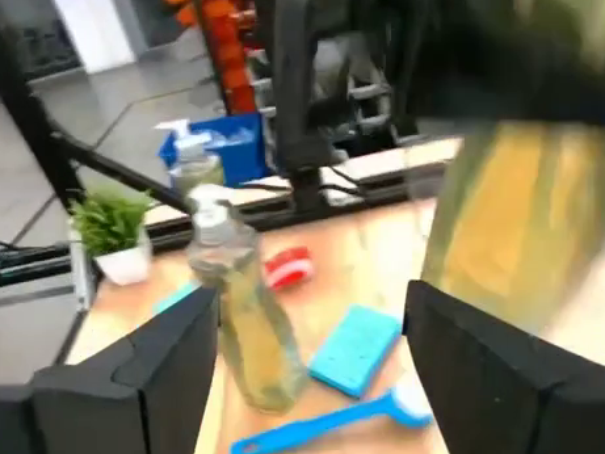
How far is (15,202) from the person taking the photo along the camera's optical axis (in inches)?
119.63

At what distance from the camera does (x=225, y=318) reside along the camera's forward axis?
14.85 inches

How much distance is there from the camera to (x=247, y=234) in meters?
0.350

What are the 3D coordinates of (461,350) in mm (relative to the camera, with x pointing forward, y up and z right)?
(81, -23, 29)

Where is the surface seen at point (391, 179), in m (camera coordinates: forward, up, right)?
(0.723, 0.080, 0.147)

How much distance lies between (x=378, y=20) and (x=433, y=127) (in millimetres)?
44

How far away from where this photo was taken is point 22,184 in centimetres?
332.5

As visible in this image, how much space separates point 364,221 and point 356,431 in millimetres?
345

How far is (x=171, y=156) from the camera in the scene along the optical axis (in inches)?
90.96

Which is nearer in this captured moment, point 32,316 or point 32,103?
point 32,103

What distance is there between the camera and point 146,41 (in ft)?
18.243

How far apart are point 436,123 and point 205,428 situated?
0.393 metres

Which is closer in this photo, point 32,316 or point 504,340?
point 504,340

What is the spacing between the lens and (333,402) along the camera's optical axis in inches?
16.79

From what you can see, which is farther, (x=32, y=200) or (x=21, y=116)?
(x=32, y=200)

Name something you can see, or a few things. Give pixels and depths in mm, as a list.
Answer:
- standing soap bottle [239, 323]: 377 mm

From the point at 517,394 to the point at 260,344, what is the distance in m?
0.344

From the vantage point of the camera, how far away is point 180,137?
0.473 metres
